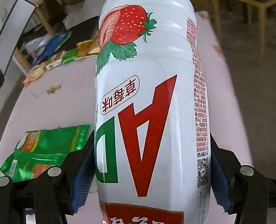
Going straight from the box at [2, 58] to the white strawberry-drink bottle at [147, 76] covers 19.9 centimeters.
The photo places the box at [2, 58] at a depth of 18.0 centimeters.
From pixel [255, 10] to the green wrapper at [45, 150] it is 157.9 centimeters.
Comparing the green wrapper at [45, 150] and pixel [255, 10], the smaller distance from the camera belongs to the green wrapper at [45, 150].
The depth of pixel [261, 92] exceeds that of the white strawberry-drink bottle at [147, 76] by 67.4 centimeters.
Out of pixel [253, 28] and pixel [55, 93], closest to the camera is pixel [55, 93].
In camera coordinates, pixel [243, 16] has a depth of 108.5 centimeters.
